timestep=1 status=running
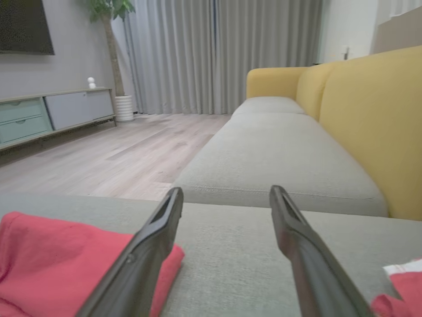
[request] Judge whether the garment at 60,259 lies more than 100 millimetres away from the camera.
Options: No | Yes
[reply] Yes
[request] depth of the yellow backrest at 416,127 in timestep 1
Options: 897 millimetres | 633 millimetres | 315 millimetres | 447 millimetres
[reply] 447 millimetres
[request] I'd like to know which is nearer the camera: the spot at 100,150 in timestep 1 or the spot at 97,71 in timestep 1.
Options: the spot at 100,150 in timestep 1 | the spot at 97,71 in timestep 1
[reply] the spot at 100,150 in timestep 1
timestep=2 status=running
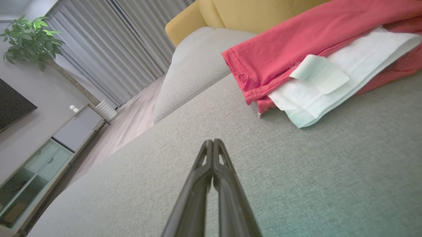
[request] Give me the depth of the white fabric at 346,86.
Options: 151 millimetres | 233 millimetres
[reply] 151 millimetres
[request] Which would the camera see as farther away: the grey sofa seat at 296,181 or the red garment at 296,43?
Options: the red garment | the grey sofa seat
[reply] the red garment
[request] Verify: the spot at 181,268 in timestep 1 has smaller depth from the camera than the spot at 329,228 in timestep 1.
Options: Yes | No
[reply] Yes
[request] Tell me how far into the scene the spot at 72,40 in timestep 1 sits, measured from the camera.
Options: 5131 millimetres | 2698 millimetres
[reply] 2698 millimetres
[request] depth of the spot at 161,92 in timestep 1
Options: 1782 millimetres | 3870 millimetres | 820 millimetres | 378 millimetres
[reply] 3870 millimetres
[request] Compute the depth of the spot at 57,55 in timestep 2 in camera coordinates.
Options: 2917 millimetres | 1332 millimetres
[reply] 2917 millimetres
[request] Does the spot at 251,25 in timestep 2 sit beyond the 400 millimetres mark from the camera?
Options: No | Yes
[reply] Yes
